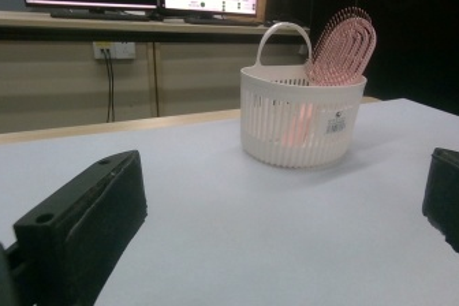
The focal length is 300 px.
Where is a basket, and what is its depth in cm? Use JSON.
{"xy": [299, 115], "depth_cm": 31.7}
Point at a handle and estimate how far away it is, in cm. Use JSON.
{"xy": [283, 25], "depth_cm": 37.2}
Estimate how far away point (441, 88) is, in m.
1.056
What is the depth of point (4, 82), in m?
1.164
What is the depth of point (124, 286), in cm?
19.2
